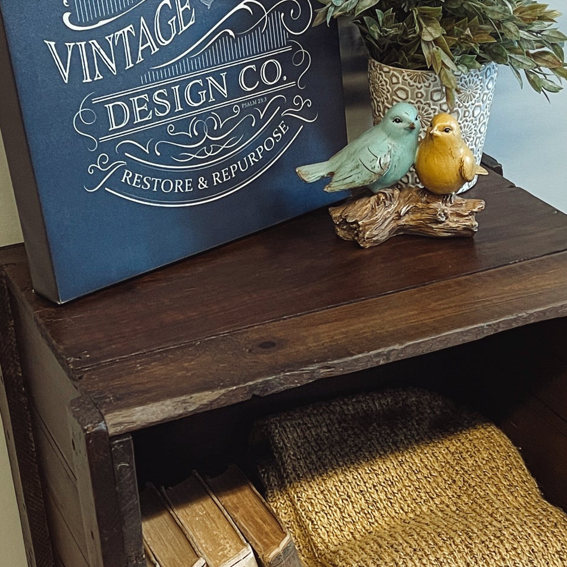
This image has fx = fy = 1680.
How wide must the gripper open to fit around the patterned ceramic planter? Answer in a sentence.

From the image, the width of the patterned ceramic planter is estimated at 0.09 metres.

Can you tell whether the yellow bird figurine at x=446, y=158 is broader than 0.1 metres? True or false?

False.

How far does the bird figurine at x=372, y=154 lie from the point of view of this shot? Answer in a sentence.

In camera coordinates, the bird figurine at x=372, y=154 has a depth of 1.19 metres.

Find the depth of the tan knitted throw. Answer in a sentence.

The z-distance from the camera to the tan knitted throw is 1.31 metres.

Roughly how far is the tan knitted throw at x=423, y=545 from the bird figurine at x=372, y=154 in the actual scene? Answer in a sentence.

The distance from the tan knitted throw at x=423, y=545 to the bird figurine at x=372, y=154 is 0.32 metres.

